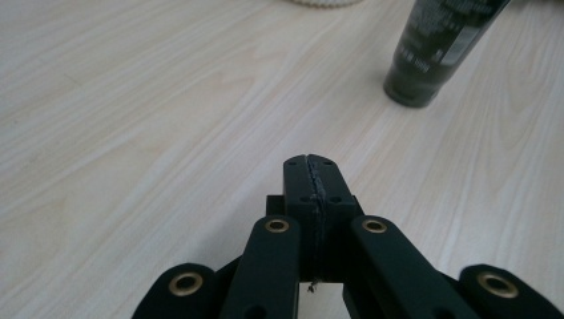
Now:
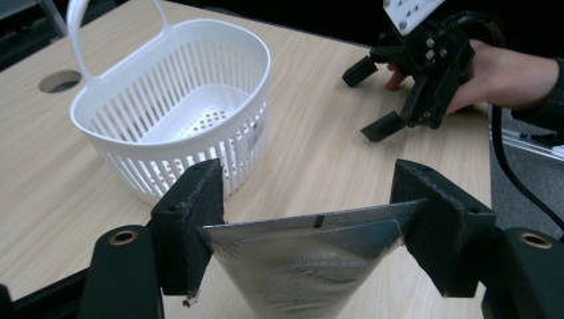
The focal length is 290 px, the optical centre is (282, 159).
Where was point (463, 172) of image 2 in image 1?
out of view
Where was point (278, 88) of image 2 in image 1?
out of view
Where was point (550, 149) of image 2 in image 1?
out of view
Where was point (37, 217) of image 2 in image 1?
out of view
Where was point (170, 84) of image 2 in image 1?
out of view
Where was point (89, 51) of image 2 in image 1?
out of view
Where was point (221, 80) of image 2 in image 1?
out of view
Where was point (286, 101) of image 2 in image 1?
out of view
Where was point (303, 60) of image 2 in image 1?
out of view
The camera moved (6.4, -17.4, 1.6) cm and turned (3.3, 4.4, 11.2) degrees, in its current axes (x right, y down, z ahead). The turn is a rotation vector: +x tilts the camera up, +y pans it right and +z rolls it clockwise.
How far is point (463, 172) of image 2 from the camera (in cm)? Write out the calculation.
Same point in image 1: out of view, so can't triangulate
Estimated depth ~ 29.7 cm
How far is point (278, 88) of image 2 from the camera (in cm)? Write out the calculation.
Same point in image 1: out of view, so can't triangulate
Estimated depth ~ 37.3 cm
